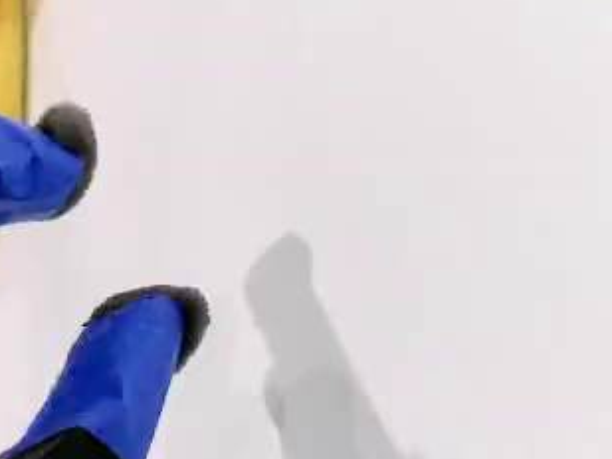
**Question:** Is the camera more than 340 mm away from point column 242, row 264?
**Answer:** No.

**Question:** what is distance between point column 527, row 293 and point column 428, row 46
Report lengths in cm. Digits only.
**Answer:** 4.4

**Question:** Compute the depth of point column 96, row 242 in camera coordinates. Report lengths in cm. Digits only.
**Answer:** 21.0

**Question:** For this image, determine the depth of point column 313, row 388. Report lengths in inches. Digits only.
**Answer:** 6.1

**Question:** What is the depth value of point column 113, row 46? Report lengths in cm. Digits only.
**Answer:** 21.7

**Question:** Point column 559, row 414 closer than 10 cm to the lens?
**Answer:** No.

